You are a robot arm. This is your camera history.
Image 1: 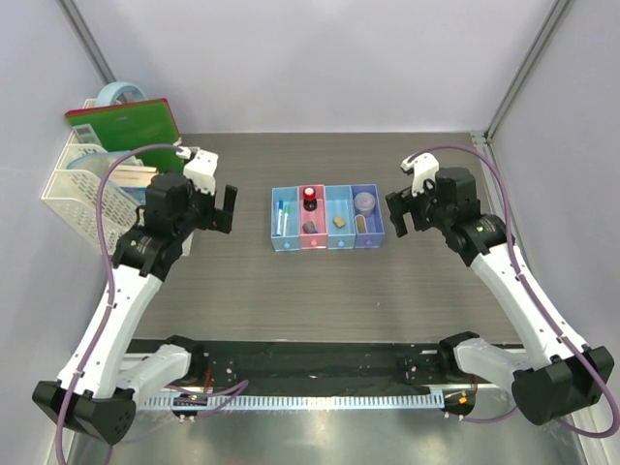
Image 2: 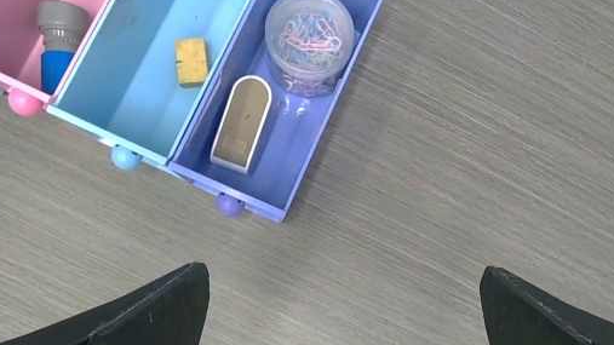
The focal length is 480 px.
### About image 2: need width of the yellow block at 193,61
approx. 2.3 cm

